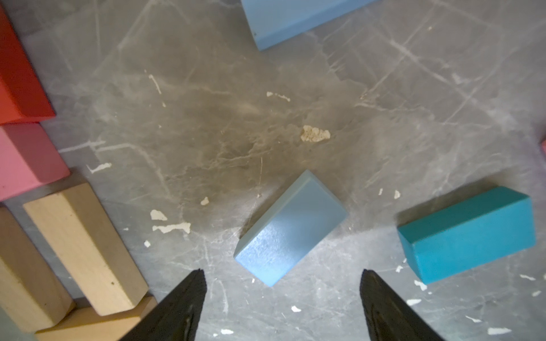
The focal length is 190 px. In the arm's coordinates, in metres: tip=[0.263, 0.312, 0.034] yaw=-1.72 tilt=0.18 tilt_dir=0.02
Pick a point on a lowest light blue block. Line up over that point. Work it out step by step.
Lowest light blue block: at (482, 229)
Spot straight below the gripper: (280, 264)
Offset right in the image ≈ 0.104 m
Offset up in the image ≈ 0.022 m
Image right, in the arm's axes = (cos(yaw), sin(yaw)) = (cos(-1.72), sin(-1.72)) = (-0.149, -0.989)
Image up, in the arm's axes = (-sin(yaw), cos(yaw)) = (0.989, -0.149)
Move = offset right · image right + offset up · image up = 0.104 · (-0.149, -0.989) + 0.022 · (0.989, -0.149) = (0.006, -0.106) m
Target = tip + move = (0.263, 0.312) + (0.006, -0.106) = (0.269, 0.206) m
Length of the move = √(0.006² + (-0.106)²) = 0.106 m
Lined up before moving (within 0.02 m)? 0.106 ≥ 0.02, so no
